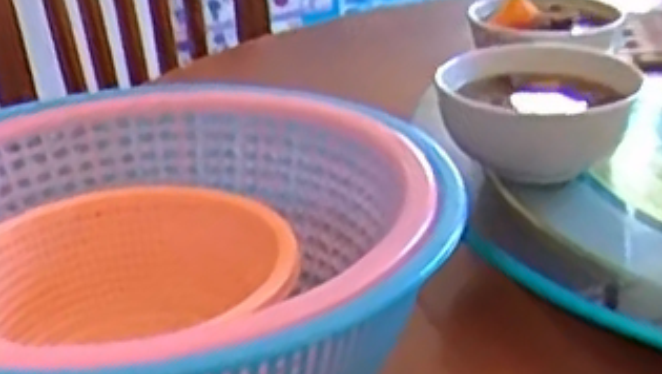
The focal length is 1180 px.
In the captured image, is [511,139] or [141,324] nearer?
[141,324]

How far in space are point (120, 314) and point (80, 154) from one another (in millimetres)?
95

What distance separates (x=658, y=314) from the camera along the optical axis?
0.613 m

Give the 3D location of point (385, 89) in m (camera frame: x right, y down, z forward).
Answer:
(0.061, -0.108, 1.313)

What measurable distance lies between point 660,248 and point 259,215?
0.805 feet

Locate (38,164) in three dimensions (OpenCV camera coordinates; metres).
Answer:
(-0.161, -0.012, 0.668)

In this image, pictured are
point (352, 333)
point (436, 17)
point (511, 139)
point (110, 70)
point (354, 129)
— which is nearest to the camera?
point (352, 333)

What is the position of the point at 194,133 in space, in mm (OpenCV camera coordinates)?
(-77, -30, 678)

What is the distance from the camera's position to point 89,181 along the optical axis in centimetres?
68.4

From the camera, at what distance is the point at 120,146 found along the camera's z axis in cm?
68.5

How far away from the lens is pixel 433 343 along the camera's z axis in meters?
0.712

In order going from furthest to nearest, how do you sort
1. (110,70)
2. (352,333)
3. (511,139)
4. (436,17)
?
(110,70)
(436,17)
(511,139)
(352,333)

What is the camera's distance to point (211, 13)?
2.241 metres

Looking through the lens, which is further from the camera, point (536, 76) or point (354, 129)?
point (536, 76)

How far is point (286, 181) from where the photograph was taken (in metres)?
0.671

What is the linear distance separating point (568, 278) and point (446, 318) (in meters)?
0.090

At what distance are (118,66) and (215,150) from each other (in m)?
0.786

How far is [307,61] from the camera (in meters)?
1.388

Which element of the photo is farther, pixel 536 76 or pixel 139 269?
pixel 536 76

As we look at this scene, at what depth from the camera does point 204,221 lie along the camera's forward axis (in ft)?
2.021

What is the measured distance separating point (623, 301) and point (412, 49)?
0.661 metres

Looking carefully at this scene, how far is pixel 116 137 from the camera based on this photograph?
683 mm

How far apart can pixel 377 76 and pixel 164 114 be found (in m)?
0.654
